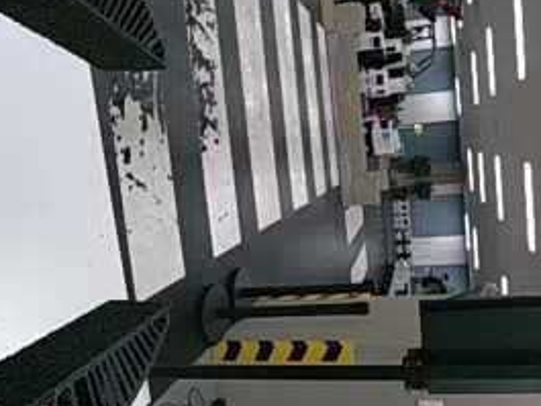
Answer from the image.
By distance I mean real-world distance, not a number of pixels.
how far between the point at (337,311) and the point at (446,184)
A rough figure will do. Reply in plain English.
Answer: The distance is about 42 feet.
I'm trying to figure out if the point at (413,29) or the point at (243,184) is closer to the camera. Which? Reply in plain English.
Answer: The point at (243,184) is in front.
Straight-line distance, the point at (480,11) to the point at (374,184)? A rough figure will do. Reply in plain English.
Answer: Close to 15 feet.
